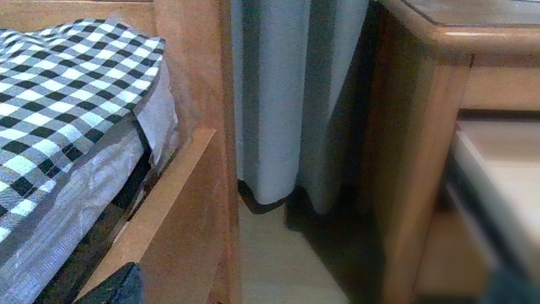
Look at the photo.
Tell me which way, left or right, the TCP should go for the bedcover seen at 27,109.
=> left
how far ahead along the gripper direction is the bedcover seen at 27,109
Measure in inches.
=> around 6.2 in
